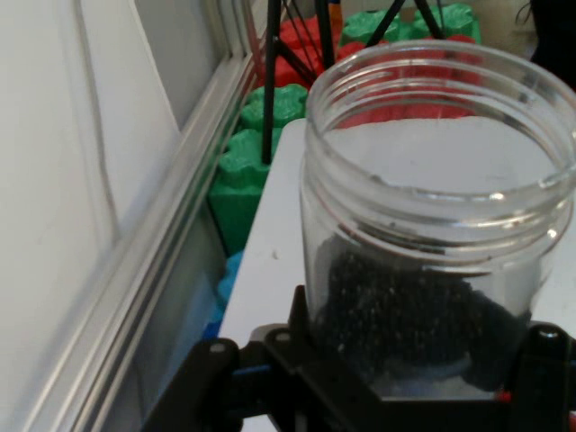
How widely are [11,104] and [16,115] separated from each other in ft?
0.04

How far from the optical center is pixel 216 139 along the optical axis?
914 mm

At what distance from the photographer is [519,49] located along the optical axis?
84.18 inches

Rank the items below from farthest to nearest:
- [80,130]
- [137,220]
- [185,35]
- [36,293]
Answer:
[185,35]
[137,220]
[80,130]
[36,293]

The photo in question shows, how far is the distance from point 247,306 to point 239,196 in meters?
0.33

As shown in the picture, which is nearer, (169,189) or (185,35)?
(169,189)

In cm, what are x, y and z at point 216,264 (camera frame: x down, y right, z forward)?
(9.9, -14.7, 111.7)

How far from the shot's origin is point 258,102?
1023mm

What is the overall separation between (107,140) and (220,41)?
0.46 meters

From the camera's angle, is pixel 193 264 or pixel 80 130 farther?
pixel 193 264

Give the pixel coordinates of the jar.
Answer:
(432, 244)

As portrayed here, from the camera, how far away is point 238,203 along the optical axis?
909 mm

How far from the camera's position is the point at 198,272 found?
102.5 centimetres

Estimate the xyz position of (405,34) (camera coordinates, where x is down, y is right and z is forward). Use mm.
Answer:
(-392, 253, 1183)

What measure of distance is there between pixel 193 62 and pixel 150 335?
1.614 ft

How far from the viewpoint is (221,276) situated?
1.15m

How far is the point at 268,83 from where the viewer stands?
2.681 ft

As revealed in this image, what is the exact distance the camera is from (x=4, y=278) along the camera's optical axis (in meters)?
0.57
